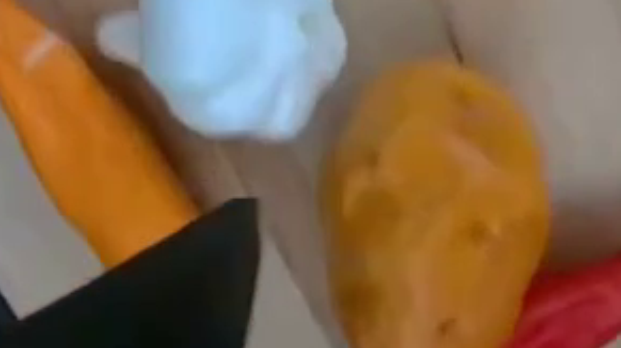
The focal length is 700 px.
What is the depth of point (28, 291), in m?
0.24
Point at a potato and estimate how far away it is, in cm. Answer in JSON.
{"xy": [434, 218], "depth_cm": 17.5}
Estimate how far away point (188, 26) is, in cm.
16.7
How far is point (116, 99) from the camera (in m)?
0.21
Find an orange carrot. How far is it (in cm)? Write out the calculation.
Location: (50, 103)
Edges: (4, 110), (78, 52)
Size in pixels = sqrt((78 - 4)^2 + (110 - 52)^2) = 94 px
True size: about 2.6 cm
Distance from the camera = focal length * true size / size in pixels = 700 * 2.6 / 94 = 19.4 cm
